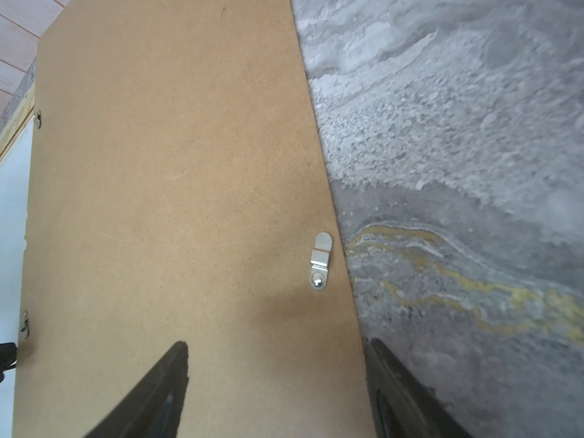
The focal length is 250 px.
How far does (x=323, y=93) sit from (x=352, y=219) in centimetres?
6.0

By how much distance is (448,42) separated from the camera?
98 millimetres

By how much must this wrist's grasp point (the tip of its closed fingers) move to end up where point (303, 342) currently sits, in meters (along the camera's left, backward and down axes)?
(-0.012, -0.016, 0.002)

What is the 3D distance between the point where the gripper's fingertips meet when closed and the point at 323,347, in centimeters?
2.4

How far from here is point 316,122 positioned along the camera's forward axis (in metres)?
0.120

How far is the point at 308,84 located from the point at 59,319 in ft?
0.848

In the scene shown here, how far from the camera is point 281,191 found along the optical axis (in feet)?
0.397

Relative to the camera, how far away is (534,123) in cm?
8.5

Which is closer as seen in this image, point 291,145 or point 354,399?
point 354,399

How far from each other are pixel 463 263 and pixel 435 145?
0.042 m

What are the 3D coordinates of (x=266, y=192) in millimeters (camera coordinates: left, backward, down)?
(14, -125, -13)

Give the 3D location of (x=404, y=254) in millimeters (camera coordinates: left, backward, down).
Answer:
(-43, -98, 13)

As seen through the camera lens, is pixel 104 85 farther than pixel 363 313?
Yes

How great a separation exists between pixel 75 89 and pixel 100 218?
0.149 meters

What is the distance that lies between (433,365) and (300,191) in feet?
0.264

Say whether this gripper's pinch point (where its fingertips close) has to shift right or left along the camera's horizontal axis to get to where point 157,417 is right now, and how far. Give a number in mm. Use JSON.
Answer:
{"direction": "left", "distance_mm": 31}

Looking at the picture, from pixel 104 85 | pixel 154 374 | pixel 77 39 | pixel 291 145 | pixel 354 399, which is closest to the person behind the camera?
pixel 154 374

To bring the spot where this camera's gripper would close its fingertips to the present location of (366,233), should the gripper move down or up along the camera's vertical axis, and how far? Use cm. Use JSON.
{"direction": "up", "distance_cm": 4.3}

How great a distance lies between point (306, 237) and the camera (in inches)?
4.50

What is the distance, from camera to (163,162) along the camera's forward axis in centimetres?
15.9

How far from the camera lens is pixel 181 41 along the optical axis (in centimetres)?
16.6

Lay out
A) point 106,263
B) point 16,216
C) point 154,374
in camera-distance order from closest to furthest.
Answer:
point 154,374 → point 106,263 → point 16,216

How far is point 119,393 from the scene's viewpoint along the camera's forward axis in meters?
0.151

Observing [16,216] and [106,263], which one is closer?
[106,263]

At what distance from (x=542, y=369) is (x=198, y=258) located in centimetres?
14.2

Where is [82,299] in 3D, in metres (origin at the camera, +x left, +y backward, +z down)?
(0.165, -0.182, 0.059)

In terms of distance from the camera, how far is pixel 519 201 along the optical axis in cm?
8.5
